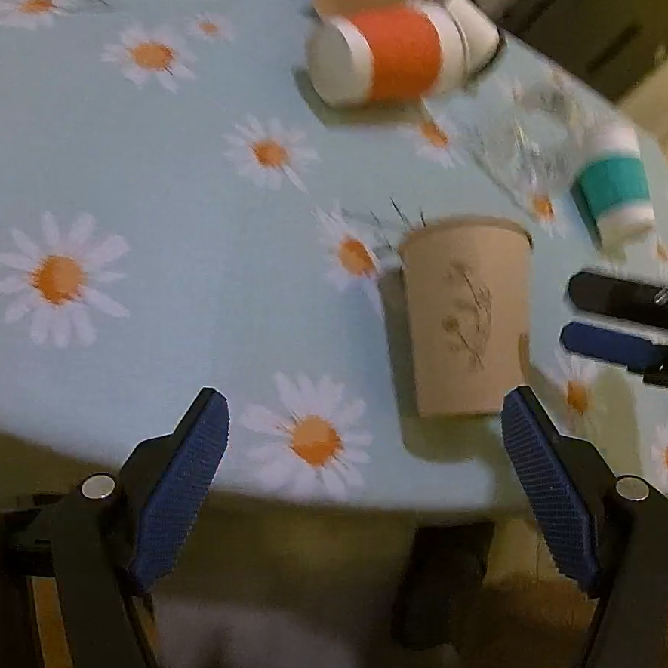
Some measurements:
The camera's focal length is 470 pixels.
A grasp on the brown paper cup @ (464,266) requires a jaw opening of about 56 millimetres.
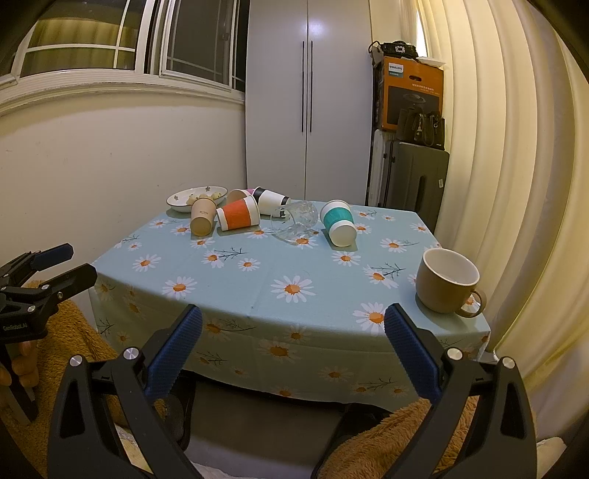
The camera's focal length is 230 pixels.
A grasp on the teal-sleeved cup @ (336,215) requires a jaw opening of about 59 millimetres.
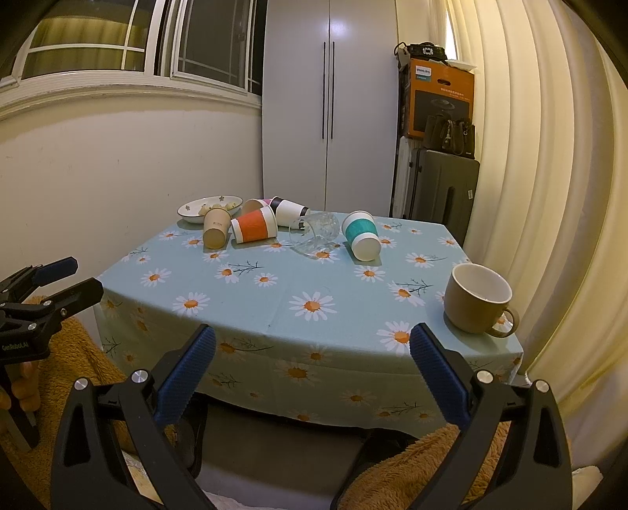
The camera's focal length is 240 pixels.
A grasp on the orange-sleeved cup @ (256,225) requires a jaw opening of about 64 millimetres.
